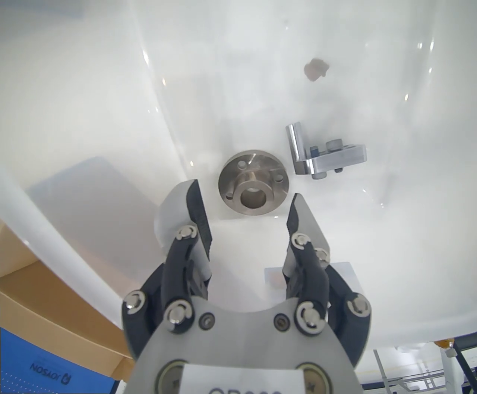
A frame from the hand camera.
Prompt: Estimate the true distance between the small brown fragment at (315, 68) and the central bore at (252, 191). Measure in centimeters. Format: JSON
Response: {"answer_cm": 8.5}

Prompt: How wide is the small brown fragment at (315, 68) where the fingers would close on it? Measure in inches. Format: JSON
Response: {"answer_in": 0.5}

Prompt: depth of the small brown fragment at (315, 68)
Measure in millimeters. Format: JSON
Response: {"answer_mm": 99}

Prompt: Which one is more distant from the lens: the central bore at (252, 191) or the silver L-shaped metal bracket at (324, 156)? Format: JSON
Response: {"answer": "central bore"}

